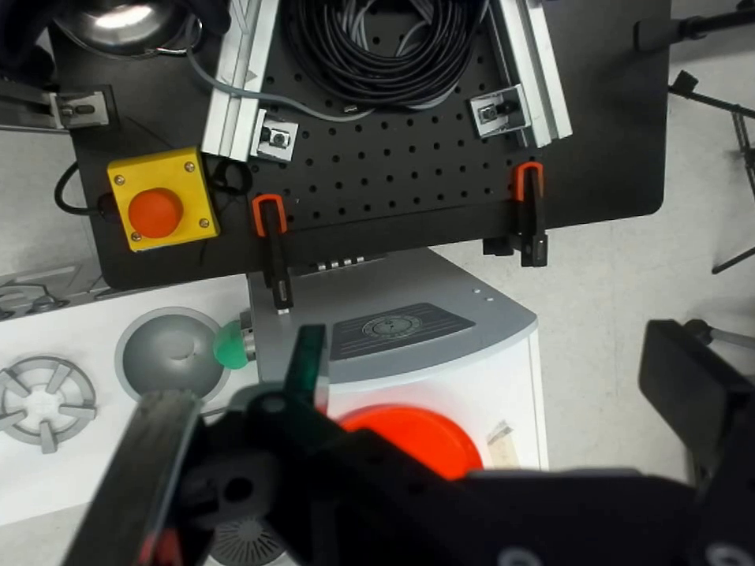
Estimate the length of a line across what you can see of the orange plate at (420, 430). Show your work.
True size ~ 12.1 cm
Edge pixels: (365, 408), (481, 465)
Size in the image = sqrt((481 - 365)**2 + (465 - 408)**2) = 129 px
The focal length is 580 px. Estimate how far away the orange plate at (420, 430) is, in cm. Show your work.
Distance = focal length * true size / size in the image = 580 * 12.1 / 129 = 54.4 cm
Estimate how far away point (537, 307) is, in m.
1.462
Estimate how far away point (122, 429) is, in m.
0.847
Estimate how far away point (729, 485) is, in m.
0.085
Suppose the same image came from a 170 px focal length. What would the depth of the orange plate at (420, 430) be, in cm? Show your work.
Distance = focal length * true size / size in the image = 170 * 12.1 / 129 = 15.9 cm
